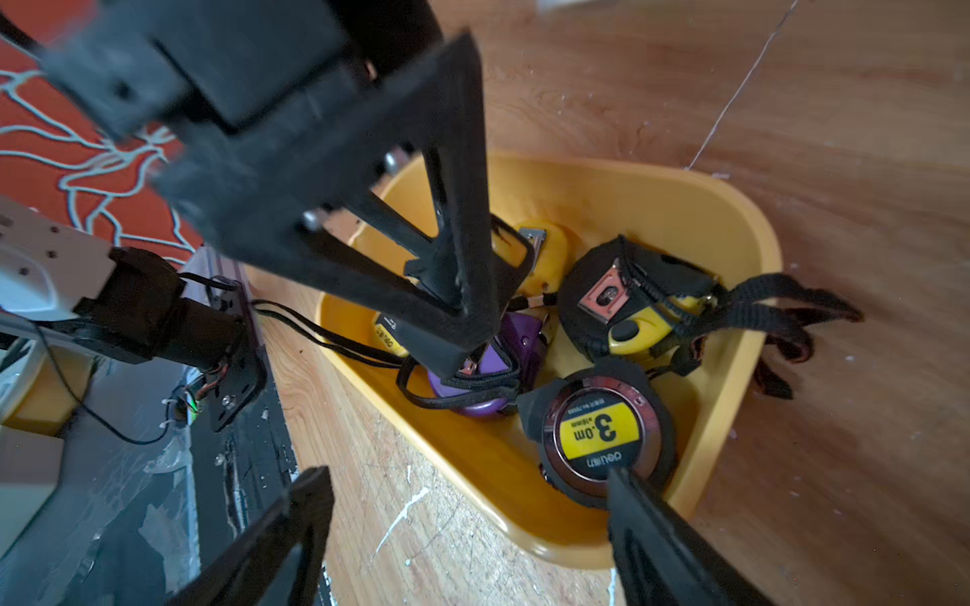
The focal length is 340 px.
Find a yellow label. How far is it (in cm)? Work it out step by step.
Pixel: (608, 427)
Edges: (560, 443), (635, 418)
Span in pixels = √((635 − 560)² + (443 − 418)²) = 79 px
Actual span ≈ 3.4 cm
Depth = focal length × actual span ÷ span in pixels = 340 × 3.4 ÷ 79 = 14.6 cm
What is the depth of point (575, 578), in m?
0.16
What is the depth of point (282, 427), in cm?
30.9
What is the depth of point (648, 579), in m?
0.08
